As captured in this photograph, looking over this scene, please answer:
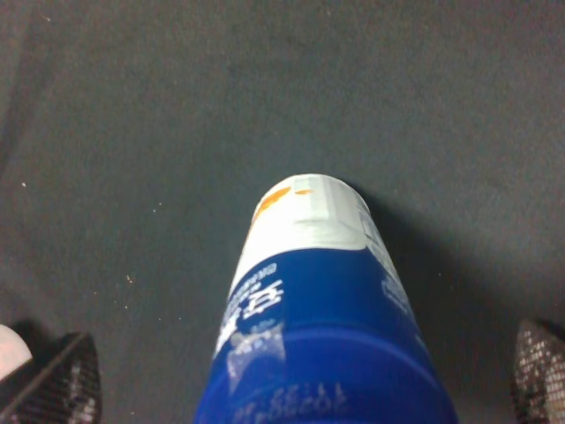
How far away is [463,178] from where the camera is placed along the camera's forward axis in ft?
0.74

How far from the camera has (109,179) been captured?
0.754 ft

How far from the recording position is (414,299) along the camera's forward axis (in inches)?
9.45

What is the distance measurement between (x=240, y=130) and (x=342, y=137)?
43 mm

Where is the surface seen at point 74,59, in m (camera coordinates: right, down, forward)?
(-0.083, -0.063, 0.217)

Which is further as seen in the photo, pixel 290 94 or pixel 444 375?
pixel 444 375

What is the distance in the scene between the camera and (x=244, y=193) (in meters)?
0.23

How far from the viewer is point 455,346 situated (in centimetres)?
24.5

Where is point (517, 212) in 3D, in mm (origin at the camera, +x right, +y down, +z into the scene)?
(101, -1, 229)

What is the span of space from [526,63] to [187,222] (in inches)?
6.06

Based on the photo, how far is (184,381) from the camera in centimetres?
25.5

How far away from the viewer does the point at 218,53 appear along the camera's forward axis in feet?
0.70

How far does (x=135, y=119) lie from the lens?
223 millimetres

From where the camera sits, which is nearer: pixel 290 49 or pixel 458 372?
pixel 290 49

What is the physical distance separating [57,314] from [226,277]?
0.08 m

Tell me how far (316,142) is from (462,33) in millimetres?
71

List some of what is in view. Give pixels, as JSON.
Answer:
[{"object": "bottle", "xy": [309, 266]}]
